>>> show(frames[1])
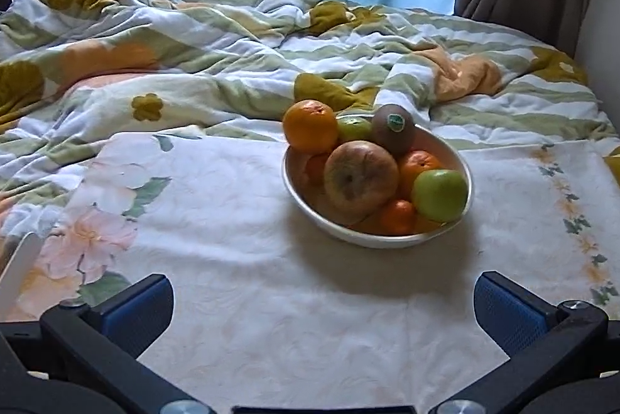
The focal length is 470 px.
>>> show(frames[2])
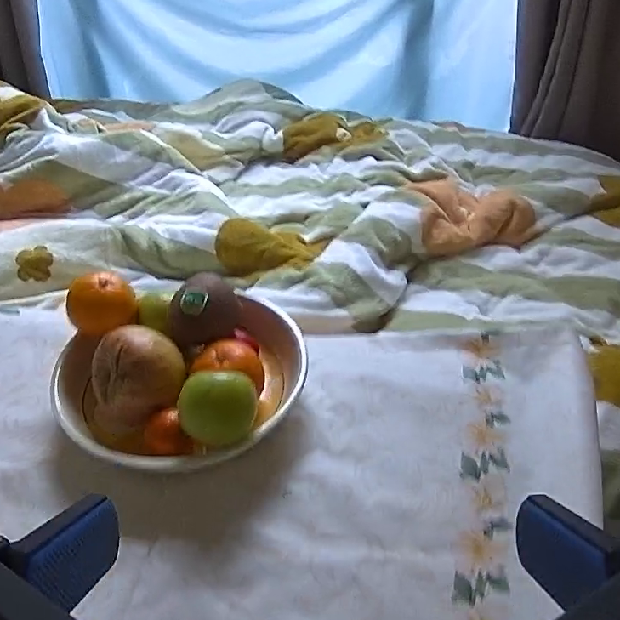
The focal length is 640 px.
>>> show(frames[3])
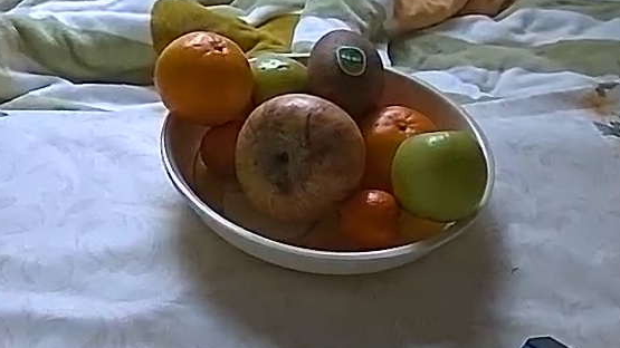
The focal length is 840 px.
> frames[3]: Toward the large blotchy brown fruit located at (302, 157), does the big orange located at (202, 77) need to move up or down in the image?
Down
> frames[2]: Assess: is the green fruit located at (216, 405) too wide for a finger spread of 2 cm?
Yes
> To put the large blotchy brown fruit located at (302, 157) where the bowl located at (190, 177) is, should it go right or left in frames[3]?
Left
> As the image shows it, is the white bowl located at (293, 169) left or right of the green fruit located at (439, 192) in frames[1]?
Left
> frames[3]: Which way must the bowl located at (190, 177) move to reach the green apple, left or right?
Right
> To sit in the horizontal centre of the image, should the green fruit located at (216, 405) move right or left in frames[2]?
Right
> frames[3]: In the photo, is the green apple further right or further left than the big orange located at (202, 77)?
Right
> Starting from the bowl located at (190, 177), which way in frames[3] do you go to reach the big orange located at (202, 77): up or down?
Up
